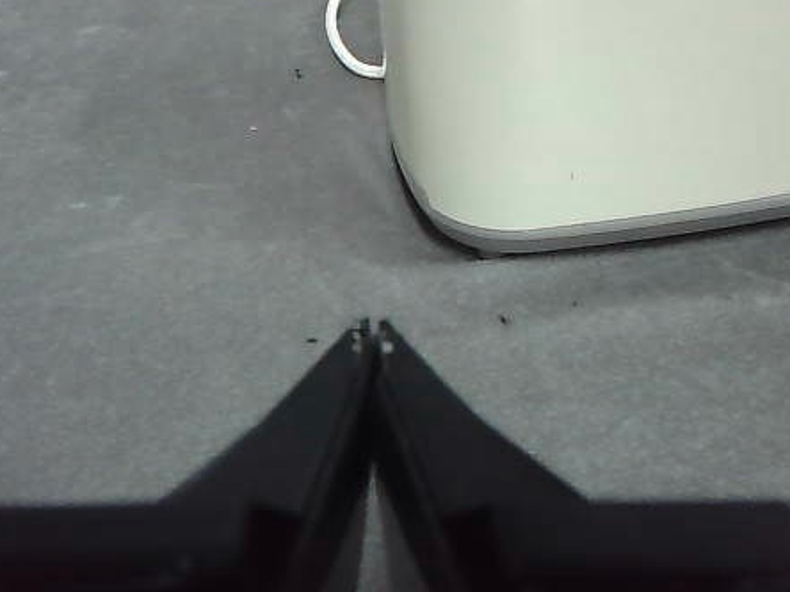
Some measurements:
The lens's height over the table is 21.9 centimetres.
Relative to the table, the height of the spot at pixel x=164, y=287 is 0.0 centimetres.
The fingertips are 12.4 centimetres off the table.
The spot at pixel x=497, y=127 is 7.1 centimetres above the table.
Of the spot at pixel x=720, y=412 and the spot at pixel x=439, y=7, the spot at pixel x=720, y=412 is lower.
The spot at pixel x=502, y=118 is 7.5 centimetres above the table.
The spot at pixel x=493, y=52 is 10.1 centimetres above the table.
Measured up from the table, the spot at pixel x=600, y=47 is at 10.0 centimetres.
